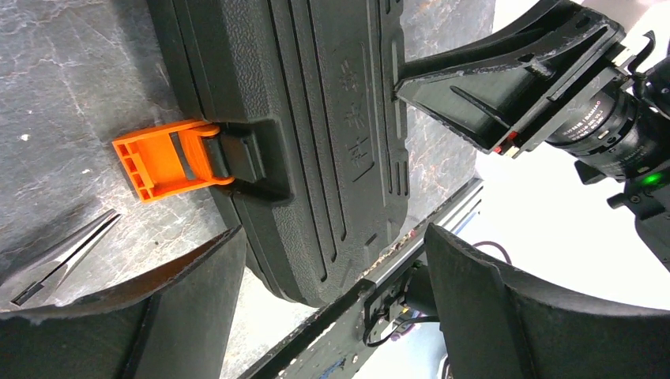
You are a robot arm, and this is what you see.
To retreat from the orange latch, should a gripper at the image's centre head left or right in the picture?
=> Right
If air were blown at the orange latch from the photo's middle outward, which way would the orange latch be pushed, left or right?
=> Left
